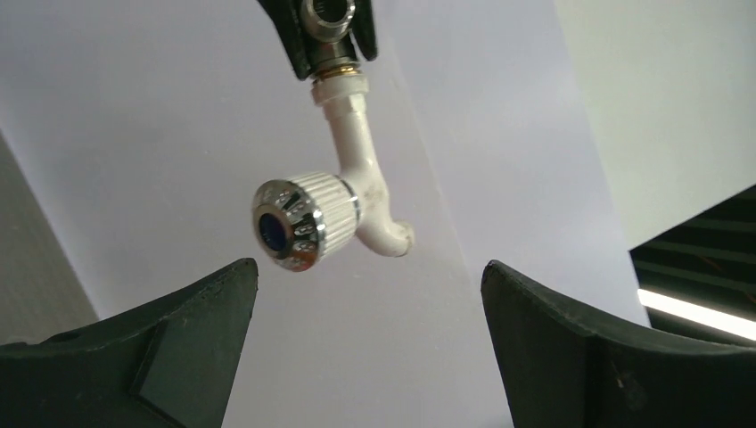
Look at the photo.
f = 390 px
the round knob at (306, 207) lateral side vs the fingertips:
Left.
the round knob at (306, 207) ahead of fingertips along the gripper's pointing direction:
1.7 centimeters.
